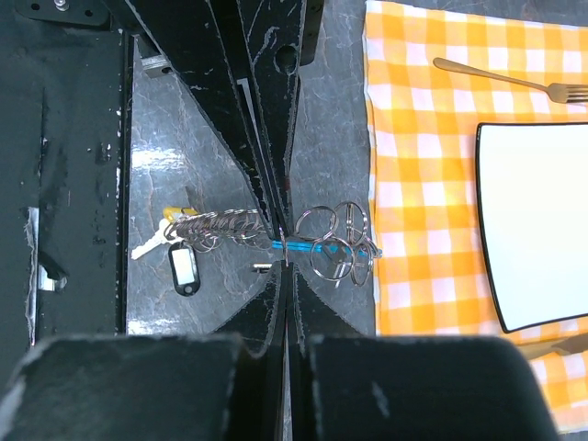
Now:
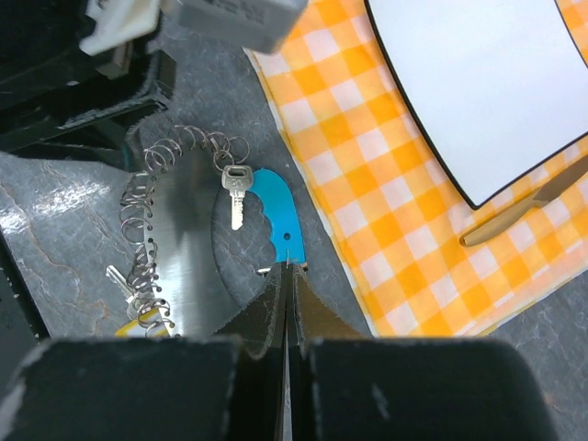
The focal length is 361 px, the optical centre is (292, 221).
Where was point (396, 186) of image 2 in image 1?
[445, 284]
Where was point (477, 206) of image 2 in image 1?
[508, 330]
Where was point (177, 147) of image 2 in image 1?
hidden
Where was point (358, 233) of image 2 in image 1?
[399, 310]
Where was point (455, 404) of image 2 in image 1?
on the gripper
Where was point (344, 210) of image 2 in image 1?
[395, 286]
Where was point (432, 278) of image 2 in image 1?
hidden
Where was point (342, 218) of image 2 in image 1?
[391, 292]
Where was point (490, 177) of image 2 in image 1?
[526, 310]
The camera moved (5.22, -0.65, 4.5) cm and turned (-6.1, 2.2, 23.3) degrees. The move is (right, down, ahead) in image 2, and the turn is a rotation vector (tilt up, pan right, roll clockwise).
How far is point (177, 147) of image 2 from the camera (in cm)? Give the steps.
Same point in image 1: hidden, so can't triangulate
Estimated depth: about 28.9 cm
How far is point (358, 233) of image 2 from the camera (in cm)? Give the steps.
Same point in image 1: (399, 310)
Lens distortion: small
With the camera's turn undone = (399, 310) rotated by (6.1, -2.2, -23.3) degrees = (401, 225)
Parallax in x = 401 - 358 = 43 px
Pixels from centre = 401 - 292 = 109 px
Depth = (focal length * move right - pixels from centre * move ahead) / parallax = (361 * 5.22 - 109 * 4.5) / 43 = (1884.42 - 490.5) / 43 = 1393.92 / 43 = 32.4 cm
